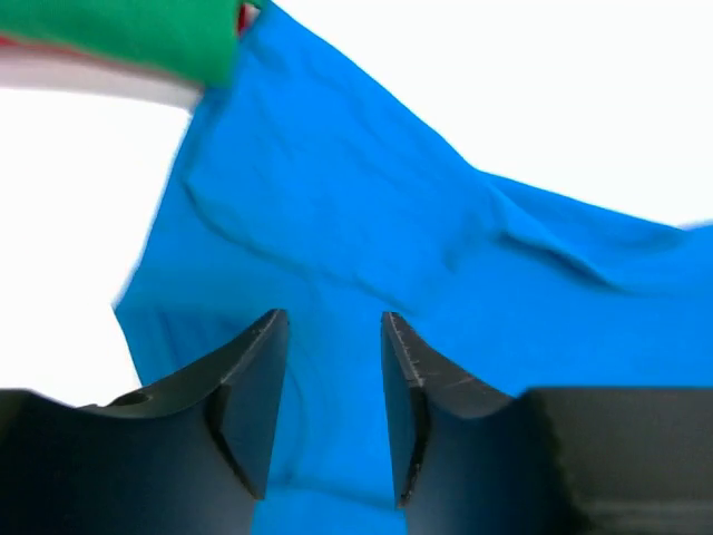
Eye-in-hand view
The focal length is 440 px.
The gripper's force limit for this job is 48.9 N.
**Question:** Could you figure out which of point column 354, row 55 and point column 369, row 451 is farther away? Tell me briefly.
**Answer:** Point column 369, row 451, it's more distant.

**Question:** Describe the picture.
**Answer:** Two dark gripper fingers are above a wrinkled blue cloth on a white surface, with a green and red item at the upper left.

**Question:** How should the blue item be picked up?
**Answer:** Pinch a fold gently and lift slowly.

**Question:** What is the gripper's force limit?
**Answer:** 48.9 N

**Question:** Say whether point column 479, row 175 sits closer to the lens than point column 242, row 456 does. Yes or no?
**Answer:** No

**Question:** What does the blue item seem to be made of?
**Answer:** It seems to be made of soft, wrinkled fabric.

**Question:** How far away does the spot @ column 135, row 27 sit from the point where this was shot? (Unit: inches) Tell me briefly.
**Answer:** 7 inches from the camera.

